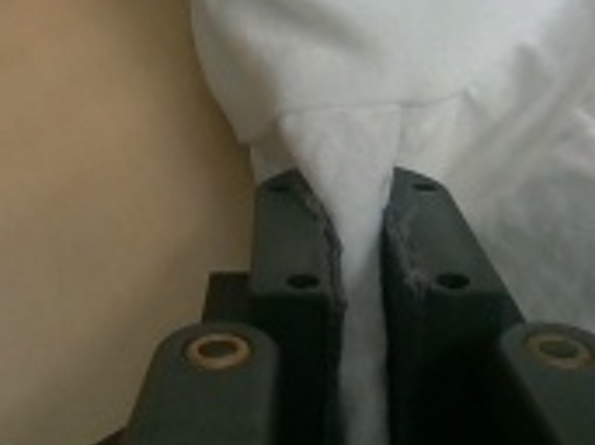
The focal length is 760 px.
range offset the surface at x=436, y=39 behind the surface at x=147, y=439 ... 6.2 cm
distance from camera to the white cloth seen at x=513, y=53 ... 13.7 cm
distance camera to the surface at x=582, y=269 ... 10.9 cm
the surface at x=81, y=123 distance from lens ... 13.0 cm
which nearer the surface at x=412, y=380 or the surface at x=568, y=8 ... the surface at x=412, y=380
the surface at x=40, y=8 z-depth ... 13.7 cm
